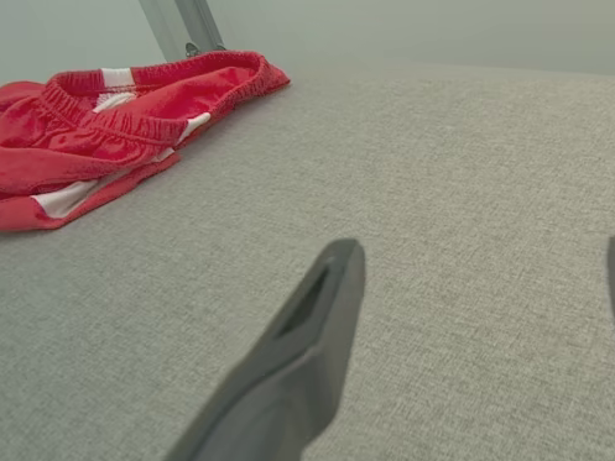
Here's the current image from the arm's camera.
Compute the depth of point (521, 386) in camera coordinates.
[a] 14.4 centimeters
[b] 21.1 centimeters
b
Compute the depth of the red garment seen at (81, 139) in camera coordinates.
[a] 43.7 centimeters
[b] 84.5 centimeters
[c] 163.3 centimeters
a
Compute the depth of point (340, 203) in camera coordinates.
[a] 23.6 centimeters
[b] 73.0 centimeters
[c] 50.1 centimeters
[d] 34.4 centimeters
d
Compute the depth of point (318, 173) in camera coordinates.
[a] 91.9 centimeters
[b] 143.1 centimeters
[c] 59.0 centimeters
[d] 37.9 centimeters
d
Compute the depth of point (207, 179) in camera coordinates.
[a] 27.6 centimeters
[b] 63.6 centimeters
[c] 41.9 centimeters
c
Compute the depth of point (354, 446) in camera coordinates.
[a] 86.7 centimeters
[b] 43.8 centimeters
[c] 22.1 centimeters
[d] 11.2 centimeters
c
